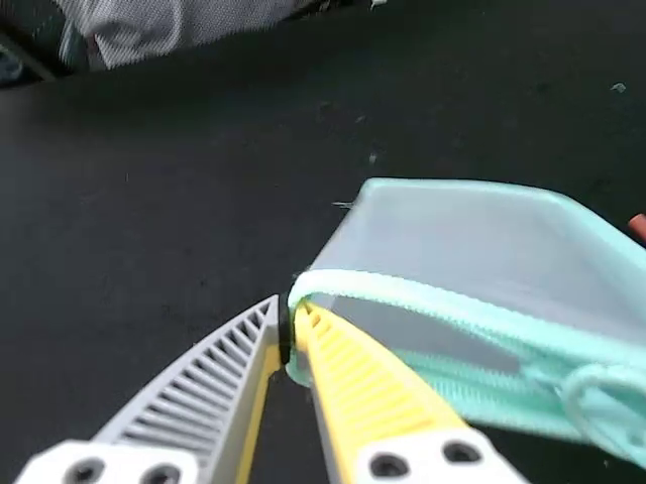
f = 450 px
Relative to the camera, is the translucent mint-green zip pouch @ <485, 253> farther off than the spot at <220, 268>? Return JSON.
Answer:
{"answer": false}
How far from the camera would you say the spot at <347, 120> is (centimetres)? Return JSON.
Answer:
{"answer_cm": 40.1}
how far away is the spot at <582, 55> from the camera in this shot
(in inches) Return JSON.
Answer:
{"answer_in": 14.1}
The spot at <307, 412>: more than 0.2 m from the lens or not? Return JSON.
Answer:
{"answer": true}
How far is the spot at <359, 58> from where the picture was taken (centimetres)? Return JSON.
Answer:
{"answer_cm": 44.1}
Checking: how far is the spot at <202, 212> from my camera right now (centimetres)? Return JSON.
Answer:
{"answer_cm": 39.5}
